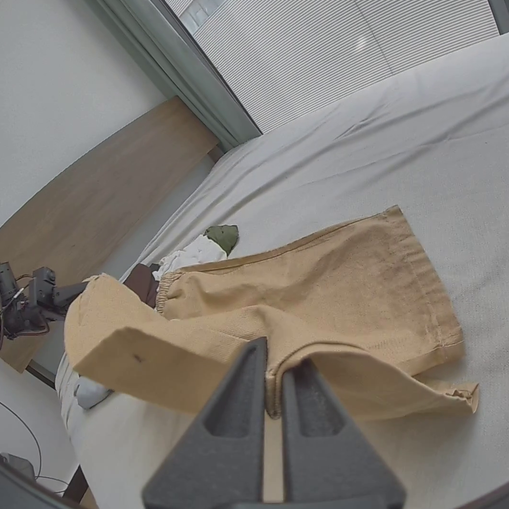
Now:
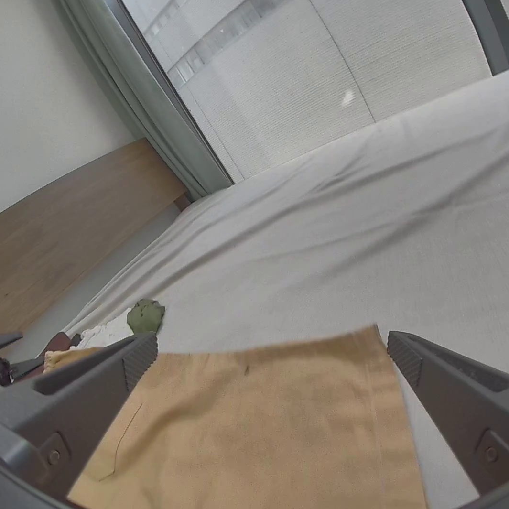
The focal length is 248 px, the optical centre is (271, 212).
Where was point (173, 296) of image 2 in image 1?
[241, 219]
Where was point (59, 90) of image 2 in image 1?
[91, 59]
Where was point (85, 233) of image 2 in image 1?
[136, 186]
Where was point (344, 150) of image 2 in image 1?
[367, 100]
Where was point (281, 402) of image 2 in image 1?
[349, 249]
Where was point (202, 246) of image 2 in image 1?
[254, 182]
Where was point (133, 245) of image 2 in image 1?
[178, 193]
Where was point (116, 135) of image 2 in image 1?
[150, 96]
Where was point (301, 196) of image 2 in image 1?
[335, 137]
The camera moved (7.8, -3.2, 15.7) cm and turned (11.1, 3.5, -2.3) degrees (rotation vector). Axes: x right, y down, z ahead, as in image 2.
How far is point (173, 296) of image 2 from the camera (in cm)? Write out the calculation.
Same point in image 1: (241, 219)
Lens distortion: too large to triangulate
Depth ≈ 47.2 cm
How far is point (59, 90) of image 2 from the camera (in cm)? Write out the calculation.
Same point in image 1: (91, 59)
Lens distortion: too large to triangulate
Depth ≈ 94.6 cm
